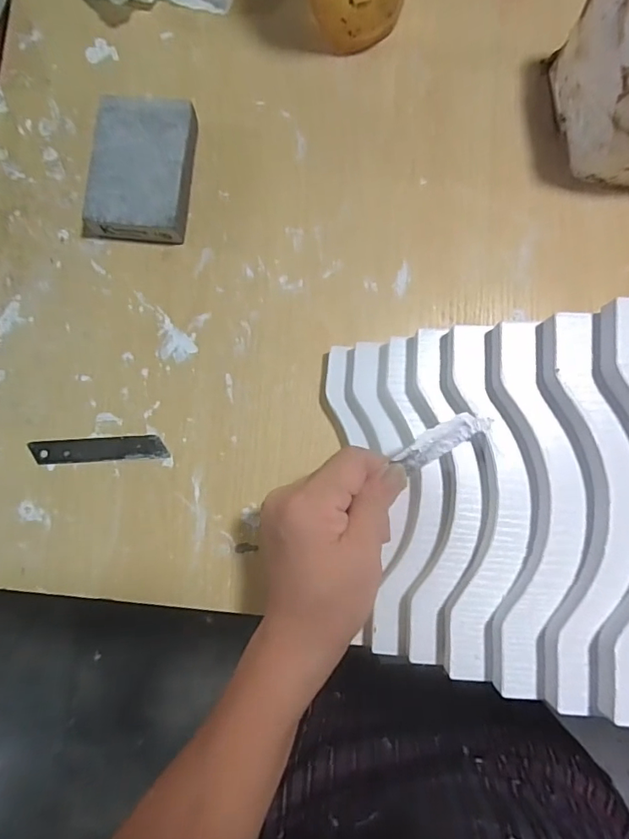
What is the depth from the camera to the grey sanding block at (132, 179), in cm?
37.7
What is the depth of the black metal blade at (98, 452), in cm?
36.6
